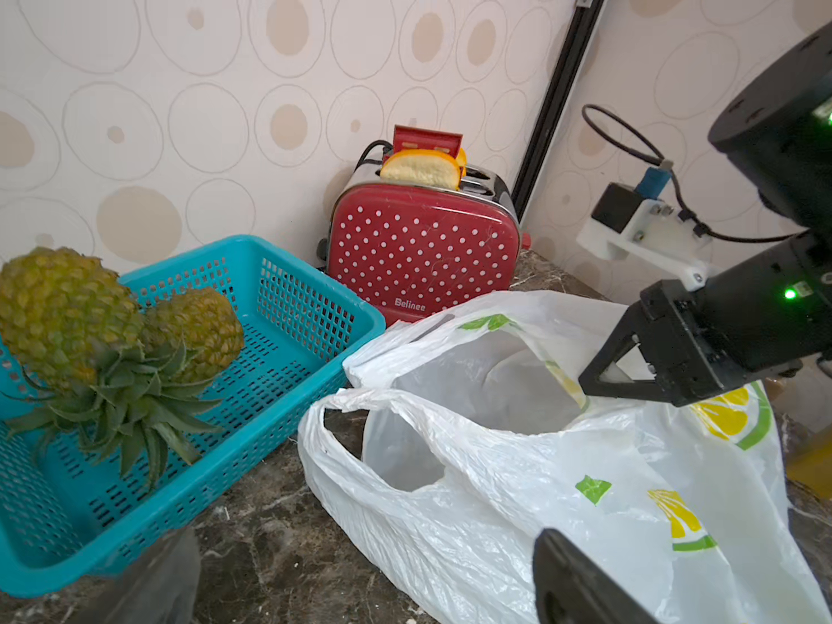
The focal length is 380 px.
Query: What advance is still needed to bring the fingertips level with the red toaster at x=423, y=248? (in cm)
Result: 41.1 cm.
Query: how far away is the plastic bag at x=659, y=482 from the camera in this shot
(in cm)
Result: 28.2 cm.
Query: How far is it from the fingertips to the pineapple at x=195, y=320? (in cm)
Result: 35.9 cm.
Query: By how much, and which way, is the red toaster at x=423, y=248 off to the side of the gripper? (in cm)
Result: Right 8.0 cm.
Query: Is the plastic bag at x=659, y=482 on the gripper's right or left side?
Result: Right.
